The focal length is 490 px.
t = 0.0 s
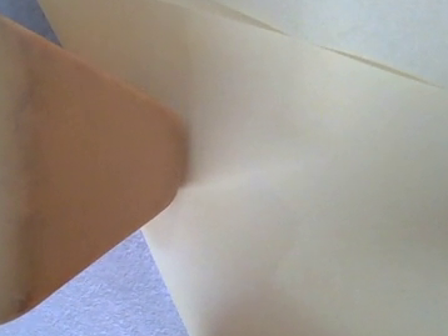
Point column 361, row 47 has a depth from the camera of 6.8 centimetres.
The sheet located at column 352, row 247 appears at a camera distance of 7.2 centimetres.
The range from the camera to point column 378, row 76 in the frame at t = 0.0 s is 6.7 centimetres.
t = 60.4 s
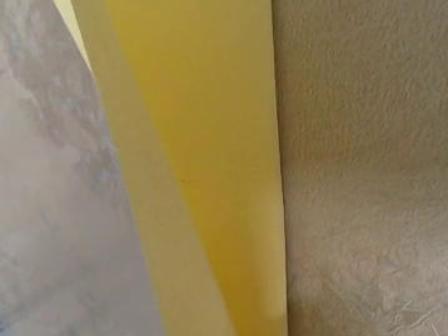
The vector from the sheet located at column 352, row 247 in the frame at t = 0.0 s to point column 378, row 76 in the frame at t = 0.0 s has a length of 2.4 centimetres.
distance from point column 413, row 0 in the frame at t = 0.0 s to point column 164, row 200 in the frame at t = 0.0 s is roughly 4.5 centimetres
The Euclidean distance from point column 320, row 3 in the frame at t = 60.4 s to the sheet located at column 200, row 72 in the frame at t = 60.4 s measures 3.6 centimetres.
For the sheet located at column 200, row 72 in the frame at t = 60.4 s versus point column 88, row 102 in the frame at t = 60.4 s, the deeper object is point column 88, row 102 in the frame at t = 60.4 s.
